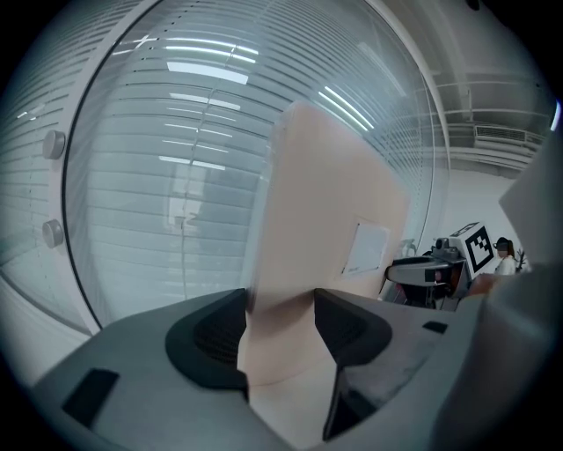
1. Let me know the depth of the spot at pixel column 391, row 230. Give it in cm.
12.8 centimetres
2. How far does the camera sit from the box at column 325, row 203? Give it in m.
0.086 metres
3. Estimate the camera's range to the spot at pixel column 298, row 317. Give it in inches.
3.8 inches
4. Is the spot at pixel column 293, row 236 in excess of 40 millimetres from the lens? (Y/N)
Y
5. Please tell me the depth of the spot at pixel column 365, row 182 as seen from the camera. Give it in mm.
98 millimetres
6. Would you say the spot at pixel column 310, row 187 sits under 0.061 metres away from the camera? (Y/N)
N
